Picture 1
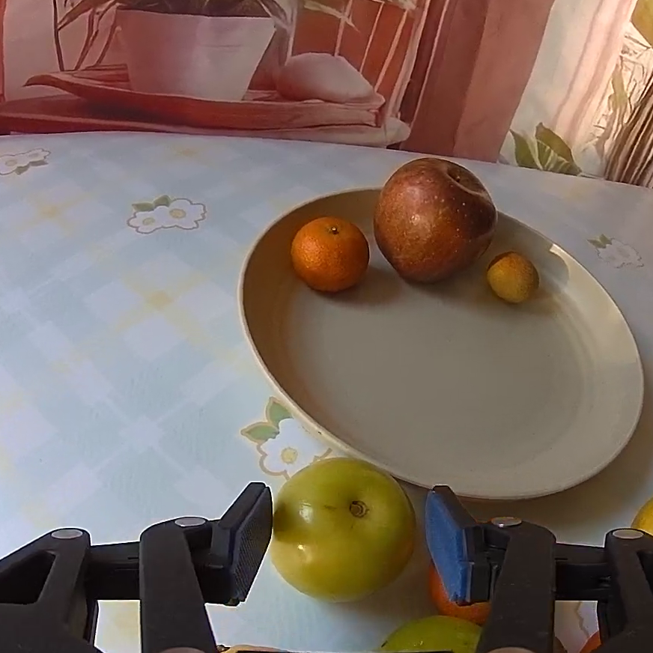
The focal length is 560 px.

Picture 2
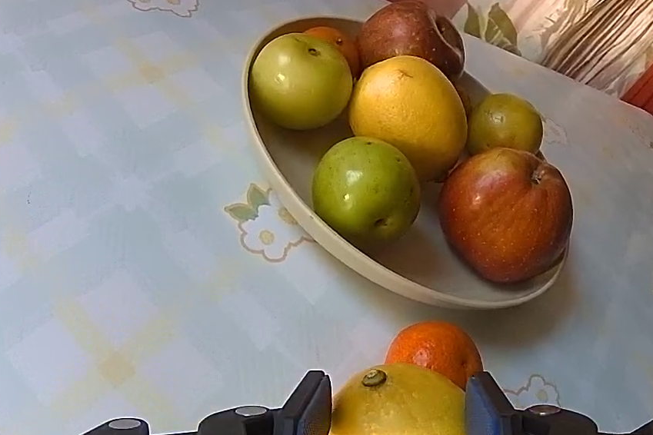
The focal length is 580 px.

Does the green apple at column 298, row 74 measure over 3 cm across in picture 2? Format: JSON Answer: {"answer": true}
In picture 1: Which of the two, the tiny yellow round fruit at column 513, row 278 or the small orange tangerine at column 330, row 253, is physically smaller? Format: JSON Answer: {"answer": "tiny yellow round fruit"}
